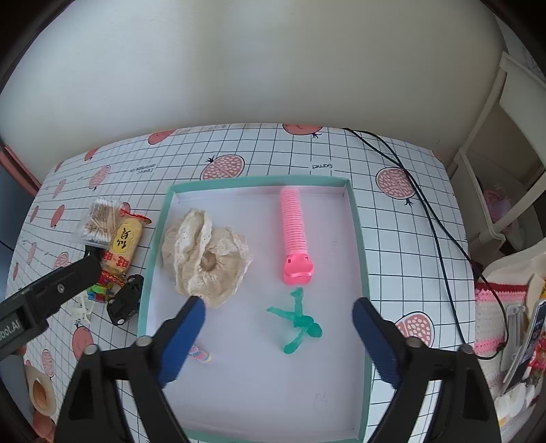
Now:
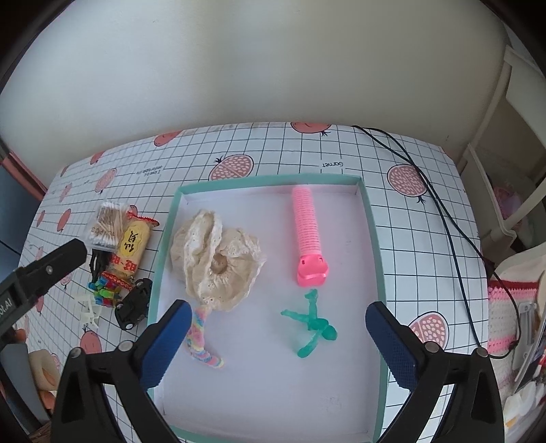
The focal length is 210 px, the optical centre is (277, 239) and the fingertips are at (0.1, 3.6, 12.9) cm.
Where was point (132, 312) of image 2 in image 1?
[124, 308]
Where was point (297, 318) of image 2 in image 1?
[283, 315]
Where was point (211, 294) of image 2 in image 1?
[200, 290]
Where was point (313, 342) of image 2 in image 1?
[298, 339]
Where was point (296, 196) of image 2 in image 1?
[283, 197]
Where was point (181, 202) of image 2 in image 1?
[173, 200]
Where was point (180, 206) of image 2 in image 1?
[171, 205]
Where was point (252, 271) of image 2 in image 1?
[239, 269]
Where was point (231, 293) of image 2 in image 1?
[219, 290]
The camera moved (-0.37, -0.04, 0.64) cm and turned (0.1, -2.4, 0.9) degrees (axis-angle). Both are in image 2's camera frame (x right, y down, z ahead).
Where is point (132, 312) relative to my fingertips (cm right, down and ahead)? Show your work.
Match in image 1: (124, 308)
Lens distortion: too large to triangulate
Estimated depth ≈ 18.7 cm
Right of the camera ≈ -16.5 cm
Down from the camera ≈ 8.3 cm
Offset = (right, down, depth) - fingertips = (-16.5, 8.3, 18.7) - (0.1, 3.6, 12.9) = (-16.6, 4.7, 5.8) cm
Would the fingertips close on that exact spot? no
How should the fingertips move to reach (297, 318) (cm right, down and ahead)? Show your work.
Match in image 1: (283, 315)
Lens distortion: small
With the camera's turn undone = (283, 315) rotated by (-0.1, 2.4, -0.9) degrees = (293, 315)
Shift in x = 293 - 297 = -4 px, too small to triangulate
Estimated depth ≈ 19.0 cm
Right of the camera ≈ 1.9 cm
Down from the camera ≈ 7.5 cm
Offset = (right, down, depth) - fingertips = (1.9, 7.5, 19.0) - (0.1, 3.6, 12.9) = (1.8, 3.9, 6.1) cm
Would the fingertips close on that exact spot? no
